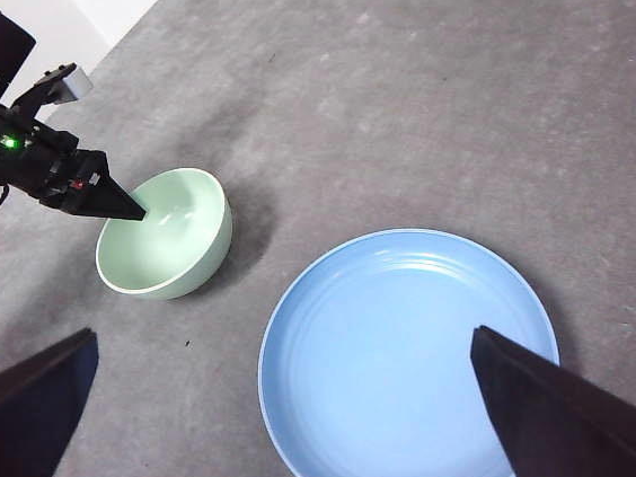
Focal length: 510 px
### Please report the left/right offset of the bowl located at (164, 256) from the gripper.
Left by 0.120m.

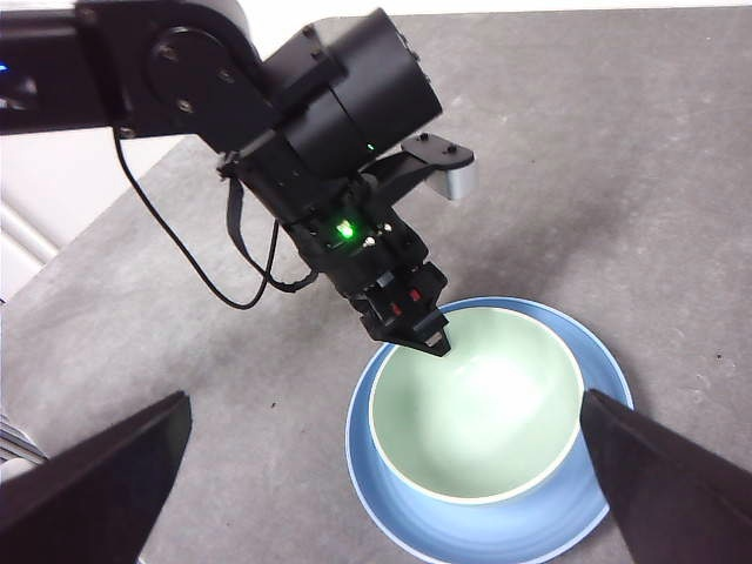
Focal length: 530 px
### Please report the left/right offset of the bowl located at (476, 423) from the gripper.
Right by 0.064m.

